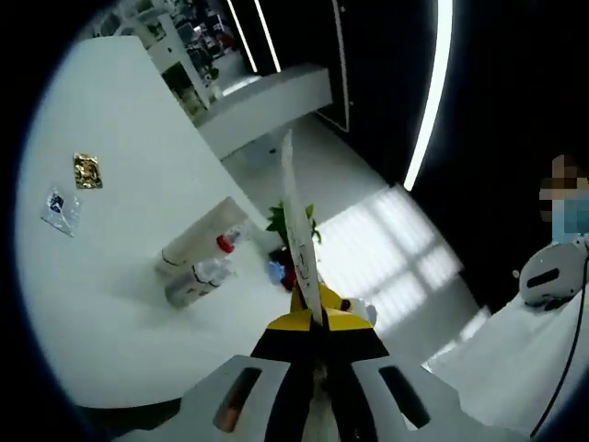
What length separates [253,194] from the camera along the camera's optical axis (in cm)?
295.2

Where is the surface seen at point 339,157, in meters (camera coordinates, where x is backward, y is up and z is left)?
(-3.058, 1.136, -0.421)

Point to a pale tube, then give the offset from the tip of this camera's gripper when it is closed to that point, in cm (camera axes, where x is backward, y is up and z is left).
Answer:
[205,232], offset (-12.9, 4.2, 15.5)

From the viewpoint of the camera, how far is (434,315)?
6.270 feet

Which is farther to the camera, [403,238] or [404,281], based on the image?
[403,238]

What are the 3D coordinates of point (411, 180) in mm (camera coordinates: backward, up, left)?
(-2242, 605, -1269)

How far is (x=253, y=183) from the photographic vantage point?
9.894 feet

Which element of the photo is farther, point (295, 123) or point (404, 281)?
point (295, 123)

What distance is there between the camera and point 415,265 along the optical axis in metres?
2.23

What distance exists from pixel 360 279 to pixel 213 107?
10.272 feet

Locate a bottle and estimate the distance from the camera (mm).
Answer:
(198, 284), 239 mm

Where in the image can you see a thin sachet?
(299, 235)

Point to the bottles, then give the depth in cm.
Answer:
[205,267], 24.1 cm

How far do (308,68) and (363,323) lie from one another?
3.29 meters

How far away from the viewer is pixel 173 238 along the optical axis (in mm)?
334

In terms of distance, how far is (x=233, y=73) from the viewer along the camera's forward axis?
384.7 cm

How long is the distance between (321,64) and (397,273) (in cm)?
325.1

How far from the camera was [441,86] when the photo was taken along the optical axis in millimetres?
1075

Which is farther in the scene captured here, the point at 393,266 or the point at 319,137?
the point at 319,137

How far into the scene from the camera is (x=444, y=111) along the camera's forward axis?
5.148 ft

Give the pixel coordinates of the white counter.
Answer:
[101,322]

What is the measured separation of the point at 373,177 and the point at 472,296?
233.0 centimetres
